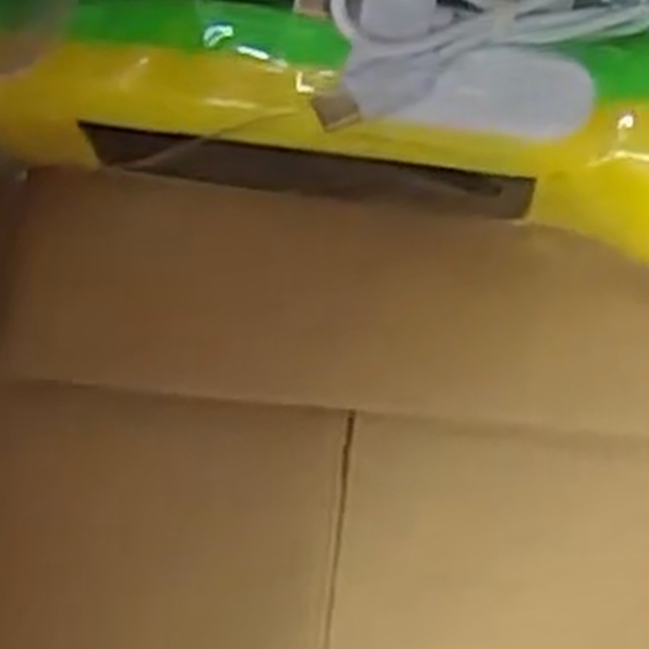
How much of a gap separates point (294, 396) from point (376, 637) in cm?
5.5

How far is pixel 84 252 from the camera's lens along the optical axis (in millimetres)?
295

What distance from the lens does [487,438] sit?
293mm

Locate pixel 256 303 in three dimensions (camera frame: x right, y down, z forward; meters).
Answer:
(-0.015, -0.005, 0.299)

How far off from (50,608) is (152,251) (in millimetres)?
79

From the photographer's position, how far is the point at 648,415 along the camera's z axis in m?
0.288

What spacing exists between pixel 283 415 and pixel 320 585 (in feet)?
0.123

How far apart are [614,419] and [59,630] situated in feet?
0.418

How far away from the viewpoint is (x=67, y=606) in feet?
0.947

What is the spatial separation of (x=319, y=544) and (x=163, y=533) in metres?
0.034

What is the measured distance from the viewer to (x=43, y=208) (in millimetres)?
293

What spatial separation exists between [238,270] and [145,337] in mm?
26

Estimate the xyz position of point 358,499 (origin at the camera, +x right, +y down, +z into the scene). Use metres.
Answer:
(0.008, 0.038, 0.295)

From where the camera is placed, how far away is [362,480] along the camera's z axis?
0.969ft

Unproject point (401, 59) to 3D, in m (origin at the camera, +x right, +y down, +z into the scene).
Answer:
(0.015, -0.051, 0.247)

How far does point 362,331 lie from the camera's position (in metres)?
0.298

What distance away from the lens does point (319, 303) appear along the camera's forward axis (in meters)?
0.298

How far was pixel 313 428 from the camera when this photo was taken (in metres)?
0.298
